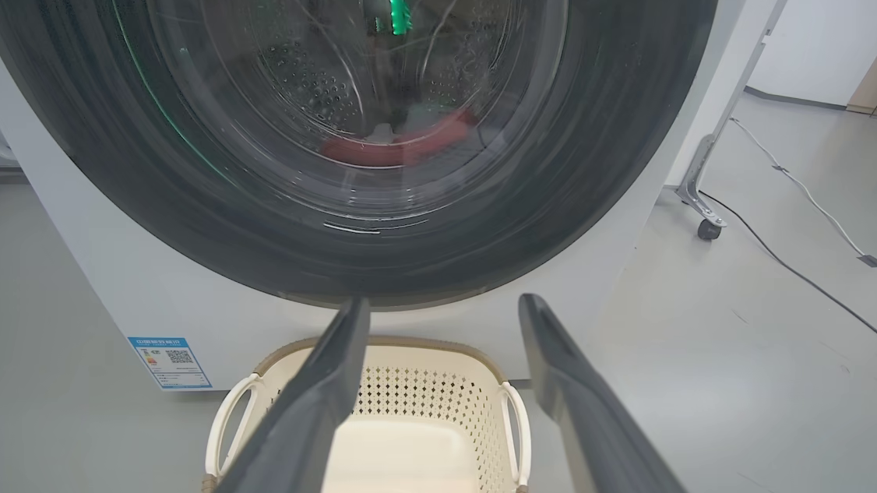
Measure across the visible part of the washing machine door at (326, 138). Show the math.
Actual size ≈ 42.6 cm
Edges: (54, 138), (663, 138)
Size in pixels = 663 - 54 = 609 px
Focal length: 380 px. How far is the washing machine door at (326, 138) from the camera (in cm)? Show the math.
Distance from the camera = focal length · actual size / size in pixels = 380 · 42.6 / 609 = 26.6 cm
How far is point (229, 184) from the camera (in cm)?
31.9
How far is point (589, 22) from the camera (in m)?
0.279
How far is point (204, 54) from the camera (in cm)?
28.4
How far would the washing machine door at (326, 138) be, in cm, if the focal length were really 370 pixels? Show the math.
Distance from the camera = focal length · actual size / size in pixels = 370 · 42.6 / 609 = 25.9 cm
